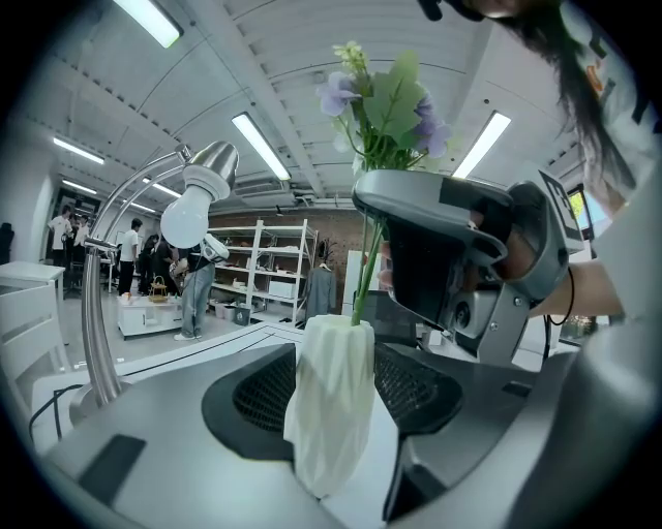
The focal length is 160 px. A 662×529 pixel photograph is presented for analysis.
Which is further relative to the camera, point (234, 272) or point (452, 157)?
point (234, 272)

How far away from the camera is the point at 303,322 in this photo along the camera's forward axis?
274.1 cm

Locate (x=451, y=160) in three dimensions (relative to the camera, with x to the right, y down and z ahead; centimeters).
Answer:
(168.9, -152.4, 165.9)

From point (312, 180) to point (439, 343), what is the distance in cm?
362.5

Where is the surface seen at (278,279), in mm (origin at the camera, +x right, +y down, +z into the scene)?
(-1083, 250, 3018)

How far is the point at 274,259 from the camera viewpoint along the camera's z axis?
10.345ft

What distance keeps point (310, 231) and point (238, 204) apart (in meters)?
2.39

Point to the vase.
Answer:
(329, 435)

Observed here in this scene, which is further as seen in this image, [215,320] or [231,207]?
[231,207]

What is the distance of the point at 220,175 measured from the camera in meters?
0.11

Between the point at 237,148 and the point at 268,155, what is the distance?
86.8 centimetres

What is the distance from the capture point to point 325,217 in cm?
317.7

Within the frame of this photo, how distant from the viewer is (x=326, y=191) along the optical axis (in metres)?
3.16

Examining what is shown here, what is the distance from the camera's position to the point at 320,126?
1552mm

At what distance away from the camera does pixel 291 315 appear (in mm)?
2929

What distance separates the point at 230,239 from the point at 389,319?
3.84 metres

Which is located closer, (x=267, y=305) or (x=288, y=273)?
(x=288, y=273)

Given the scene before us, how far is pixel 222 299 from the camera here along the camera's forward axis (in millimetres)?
3187
